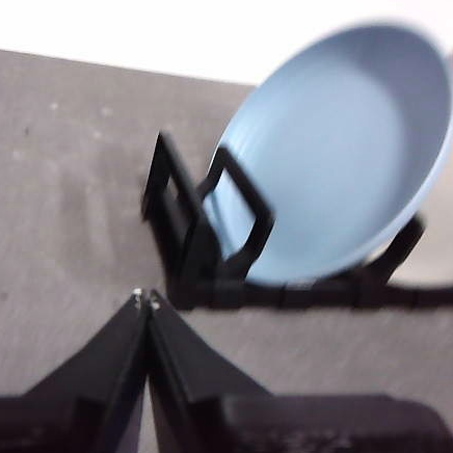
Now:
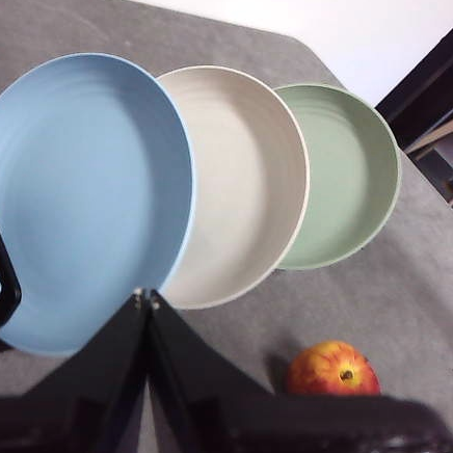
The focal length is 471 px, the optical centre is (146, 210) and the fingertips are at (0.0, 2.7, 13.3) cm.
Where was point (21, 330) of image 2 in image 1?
[267, 277]
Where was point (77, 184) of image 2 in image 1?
[322, 153]
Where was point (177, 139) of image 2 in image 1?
[435, 88]
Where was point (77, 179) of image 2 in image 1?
[322, 149]
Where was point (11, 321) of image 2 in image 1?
[262, 257]
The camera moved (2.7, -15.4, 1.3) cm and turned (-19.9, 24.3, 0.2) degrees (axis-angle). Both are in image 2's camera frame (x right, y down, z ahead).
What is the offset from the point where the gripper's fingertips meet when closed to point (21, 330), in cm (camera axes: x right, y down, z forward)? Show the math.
In image 1: (267, 277)
Lens distortion: small
Corrected for the turn = (267, 277) rotated by (19.9, -24.3, -0.2) degrees = (62, 109)
Parallax in y = 109 - 330 = -221 px
Pixels from centre = 109 - 210 = -101 px
Depth = (focal length * move down - pixels from centre * move ahead) / parallax = (471 * (-15.4) - (-101) * 1.3) / (-221) = (-7253.4 - (-131.3)) / (-221) = -7122.1 / (-221) = 32.2 cm
Right of the camera = (x - centre x) * depth / focal length = (21 - 146) * 32.2 / 471 = -8.5 cm
Down from the camera = (y - centre y) * depth / focal length = (330 - 210) * 32.2 / 471 = 8.2 cm
From the fingertips = (right, down, depth) - fingertips = (-8.5, 8.2, 32.2) - (0.0, 2.7, 13.3) = (-8.5, 5.5, 18.9) cm
Between the fingers? no
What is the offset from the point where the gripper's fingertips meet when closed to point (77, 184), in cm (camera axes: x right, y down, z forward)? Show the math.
In image 1: (322, 153)
Lens distortion: small
Corrected for the turn = (322, 153) rotated by (19.9, -24.3, -0.2) degrees = (119, -20)
Parallax in y = -20 - 184 = -204 px
Pixels from centre = -20 - 210 = -230 px
Depth = (focal length * move down - pixels from centre * move ahead) / parallax = (471 * (-15.4) - (-230) * 1.3) / (-204) = (-7253.4 - (-299)) / (-204) = -6954.4 / (-204) = 34.1 cm
Right of the camera = (x - centre x) * depth / focal length = (77 - 146) * 34.1 / 471 = -5.0 cm
Down from the camera = (y - centre y) * depth / focal length = (184 - 210) * 34.1 / 471 = -1.9 cm
From the fingertips = (right, down, depth) - fingertips = (-5.0, -1.9, 34.1) - (0.0, 2.7, 13.3) = (-5.0, -4.6, 20.8) cm
Between the fingers? no
